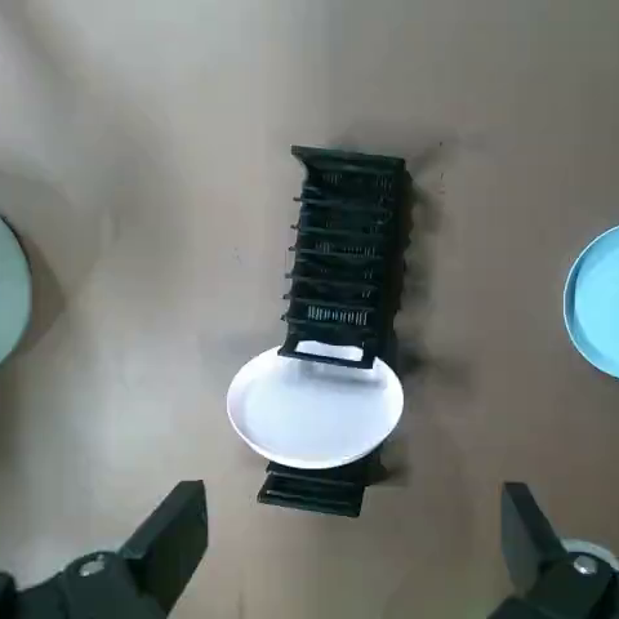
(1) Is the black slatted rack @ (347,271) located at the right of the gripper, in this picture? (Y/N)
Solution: N.
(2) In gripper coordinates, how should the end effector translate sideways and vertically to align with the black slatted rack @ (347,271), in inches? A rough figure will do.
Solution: Left by 1 in; up by 2 in.
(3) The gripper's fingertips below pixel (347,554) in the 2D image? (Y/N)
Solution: N.
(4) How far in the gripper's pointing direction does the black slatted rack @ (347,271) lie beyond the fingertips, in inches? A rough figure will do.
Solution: 17 in.
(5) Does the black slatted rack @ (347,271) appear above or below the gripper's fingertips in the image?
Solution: Above.
